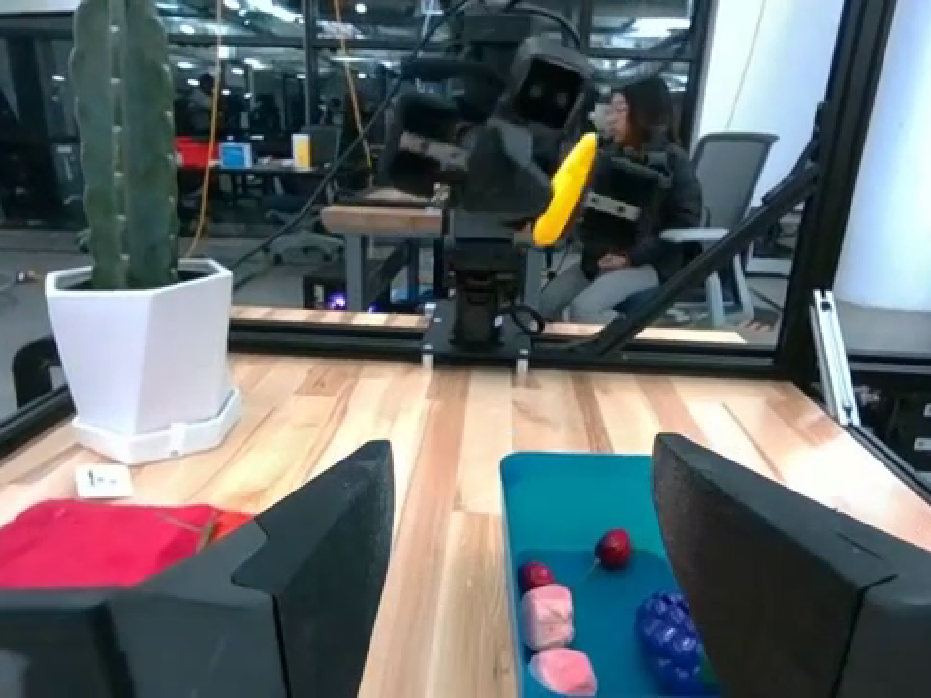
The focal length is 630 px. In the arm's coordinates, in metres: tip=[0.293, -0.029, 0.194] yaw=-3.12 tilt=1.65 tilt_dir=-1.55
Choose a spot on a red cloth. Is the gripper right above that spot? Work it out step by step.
Red cloth: pixel (74, 543)
Where the gripper would land: below the picture
Error right in the picture: about -0.245 m
Error up in the picture: about 0.246 m
Picture right, in the arm's axes = (cos(yaw), sin(yaw)) = (cos(-3.12), sin(-3.12)) = (-1.000, -0.022)
Picture up, in the arm's axes = (-sin(yaw), cos(yaw)) = (0.022, -1.000)
Move = error right * picture right + error up * picture up = -0.245 * (-1.000, -0.022) + 0.246 * (0.022, -1.000) = (0.250, -0.241) m
Goal = tip + move = (0.293, -0.029) + (0.250, -0.241) = (0.543, -0.270) m
Distance to move = sqrt(0.250^2 + (-0.241)^2) = 0.347 m
Lined up (within 0.02 m)? 0.347 >= 0.02, so no
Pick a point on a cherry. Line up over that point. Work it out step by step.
Cherry: pixel (613, 551)
Where the gripper would land: below the picture
Error right in the picture: about 0.095 m
Error up in the picture: about 0.246 m
Picture right, in the arm's axes = (cos(yaw), sin(yaw)) = (cos(-3.12), sin(-3.12)) = (-1.000, -0.022)
Picture up, in the arm's axes = (-sin(yaw), cos(yaw)) = (0.022, -1.000)
Move = error right * picture right + error up * picture up = 0.095 * (-1.000, -0.022) + 0.246 * (0.022, -1.000) = (-0.090, -0.248) m
Goal = tip + move = (0.293, -0.029) + (-0.090, -0.248) = (0.203, -0.277) m
Distance to move = sqrt((-0.090)^2 + (-0.248)^2) = 0.264 m
Lined up to begin with (within 0.02 m)? 0.264 >= 0.02, so no
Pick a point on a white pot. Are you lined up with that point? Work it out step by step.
White pot: pixel (138, 338)
Where the gripper would land: below the picture
Error right in the picture: about -0.246 m
Error up in the picture: about 0.347 m
Picture right, in the arm's axes = (cos(yaw), sin(yaw)) = (cos(-3.12), sin(-3.12)) = (-1.000, -0.022)
Picture up, in the arm's axes = (-sin(yaw), cos(yaw)) = (0.022, -1.000)
Move = error right * picture right + error up * picture up = -0.246 * (-1.000, -0.022) + 0.347 * (0.022, -1.000) = (0.254, -0.342) m
Goal = tip + move = (0.293, -0.029) + (0.254, -0.342) = (0.547, -0.371) m
Distance to move = sqrt(0.254^2 + (-0.342)^2) = 0.426 m
Lined up (within 0.02 m)? 0.426 >= 0.02, so no
